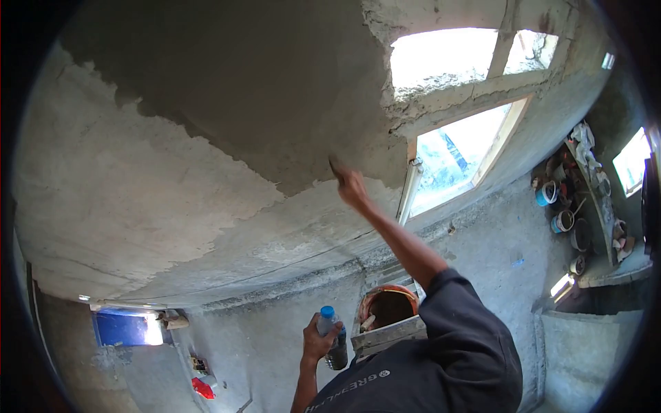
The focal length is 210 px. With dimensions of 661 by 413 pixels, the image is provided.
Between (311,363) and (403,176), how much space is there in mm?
799

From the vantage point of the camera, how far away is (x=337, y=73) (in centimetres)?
35.1

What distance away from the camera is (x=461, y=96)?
0.512m

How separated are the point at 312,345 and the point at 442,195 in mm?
1692

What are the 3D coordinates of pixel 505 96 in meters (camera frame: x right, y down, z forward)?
(0.657, -0.423, 0.529)

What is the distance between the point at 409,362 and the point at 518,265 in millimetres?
2856

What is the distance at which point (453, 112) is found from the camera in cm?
58.4

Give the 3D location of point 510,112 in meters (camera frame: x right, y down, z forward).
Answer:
(0.914, -0.486, 0.729)

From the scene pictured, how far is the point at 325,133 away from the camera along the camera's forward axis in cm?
49.6

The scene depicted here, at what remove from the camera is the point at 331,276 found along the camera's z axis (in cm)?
257.7

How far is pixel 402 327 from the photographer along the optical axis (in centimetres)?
68.4

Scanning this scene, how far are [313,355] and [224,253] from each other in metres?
0.822

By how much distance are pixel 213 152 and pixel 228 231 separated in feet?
1.575

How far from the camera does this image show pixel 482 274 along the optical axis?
2.029 m

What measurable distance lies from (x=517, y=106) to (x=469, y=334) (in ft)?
3.504

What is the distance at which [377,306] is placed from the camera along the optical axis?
100.7 centimetres

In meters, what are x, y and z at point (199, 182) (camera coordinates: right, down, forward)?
(-0.366, -0.065, 0.493)

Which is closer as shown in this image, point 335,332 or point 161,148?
point 161,148

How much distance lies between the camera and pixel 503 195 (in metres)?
2.194
